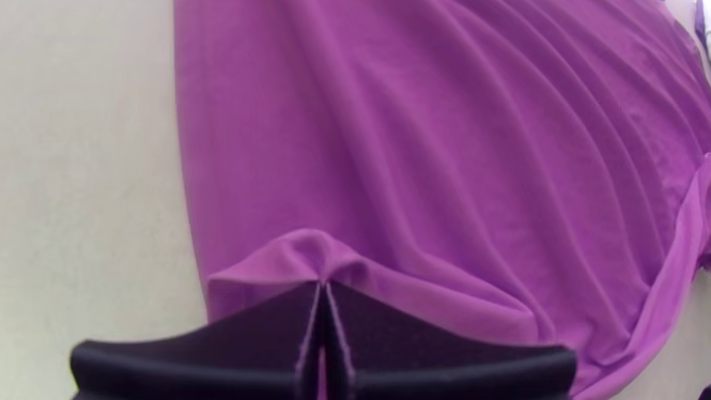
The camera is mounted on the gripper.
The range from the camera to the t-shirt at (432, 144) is 19 cm.
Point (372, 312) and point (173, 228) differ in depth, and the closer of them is point (372, 312).
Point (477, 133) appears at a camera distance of 20 cm.
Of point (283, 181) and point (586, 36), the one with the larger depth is point (586, 36).
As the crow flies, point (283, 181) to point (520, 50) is 18 cm.
